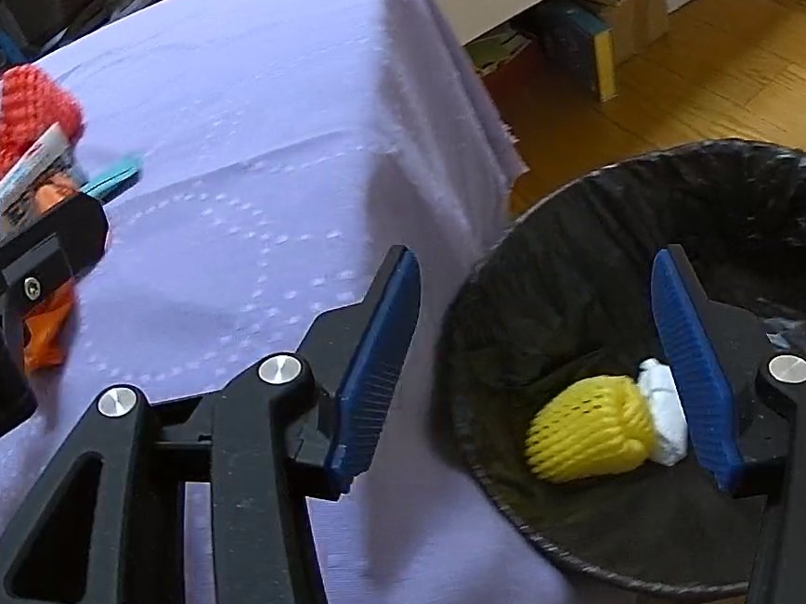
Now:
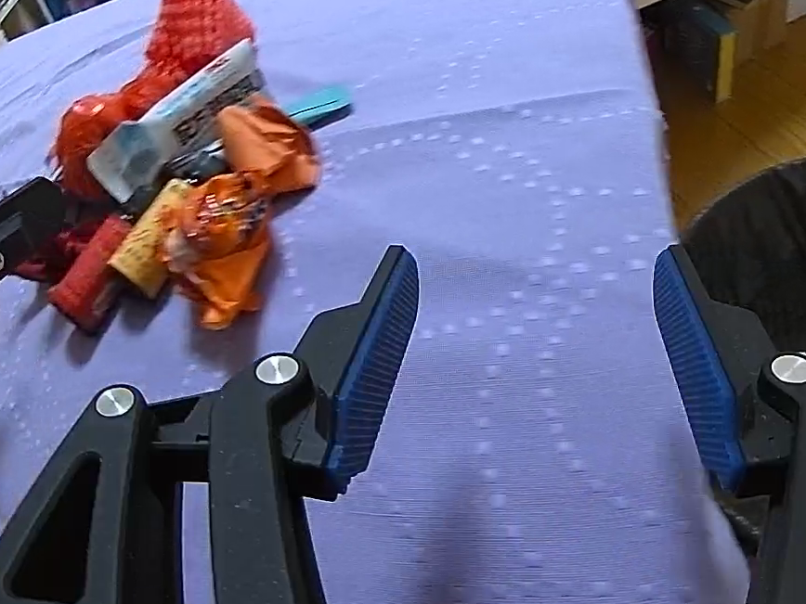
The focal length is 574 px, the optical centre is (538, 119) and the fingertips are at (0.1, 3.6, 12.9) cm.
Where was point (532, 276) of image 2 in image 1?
[237, 322]
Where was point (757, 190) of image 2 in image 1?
[569, 200]
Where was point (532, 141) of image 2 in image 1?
[259, 193]
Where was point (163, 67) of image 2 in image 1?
[5, 154]
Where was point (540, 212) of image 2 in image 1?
[252, 261]
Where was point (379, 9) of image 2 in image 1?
[176, 75]
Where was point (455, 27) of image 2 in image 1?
[228, 85]
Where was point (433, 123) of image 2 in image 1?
[190, 184]
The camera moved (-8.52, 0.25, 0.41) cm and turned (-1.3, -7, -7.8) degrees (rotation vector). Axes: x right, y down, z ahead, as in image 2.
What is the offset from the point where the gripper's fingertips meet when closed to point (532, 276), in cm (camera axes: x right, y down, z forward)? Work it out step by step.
Match in image 1: (237, 322)
Lens distortion: too large to triangulate
Estimated depth ≈ 17.1 cm
Right of the camera = (x − centre x) × depth / focal length = (532 − 538) × 17.1 / 574 = -0.2 cm
Down from the camera = (y − centre y) × depth / focal length = (276 − 119) × 17.1 / 574 = 4.7 cm
From the fingertips = (right, down, depth) − fingertips = (-0.2, 4.7, 17.1) − (0.1, 3.6, 12.9) = (-0.3, 1.1, 4.2) cm
Between the fingers? no
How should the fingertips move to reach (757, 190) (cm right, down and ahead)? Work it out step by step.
Match in image 1: (569, 200)
Lens distortion: too large to triangulate
Estimated depth ≈ 35.0 cm
Right of the camera ≈ 14.1 cm
Down from the camera ≈ 4.6 cm
From the fingertips = (right, down, depth) − fingertips = (14.1, 4.6, 35.0) − (0.1, 3.6, 12.9) = (14.0, 1.0, 22.1) cm
Between the fingers? no
